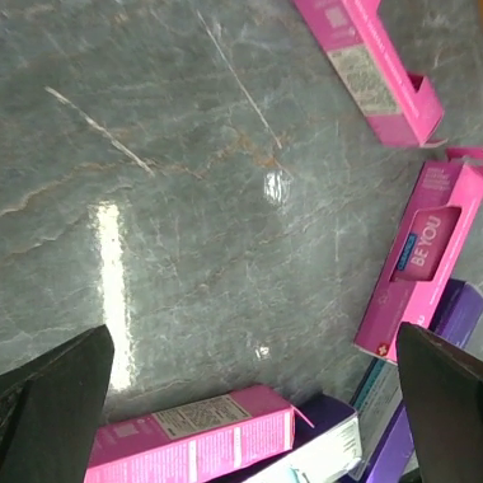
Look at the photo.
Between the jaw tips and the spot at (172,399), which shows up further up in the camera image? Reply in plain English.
The jaw tips are further up in the camera image.

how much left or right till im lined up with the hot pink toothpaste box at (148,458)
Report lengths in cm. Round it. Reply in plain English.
Lining my fingers up with the hot pink toothpaste box at (148,458) takes a sideways move of 6 cm left.

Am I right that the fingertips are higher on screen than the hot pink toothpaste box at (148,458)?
Yes.

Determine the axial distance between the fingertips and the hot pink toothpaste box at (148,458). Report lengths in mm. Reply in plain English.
The along-axis distance from the fingertips to the hot pink toothpaste box at (148,458) works out to 16 mm.

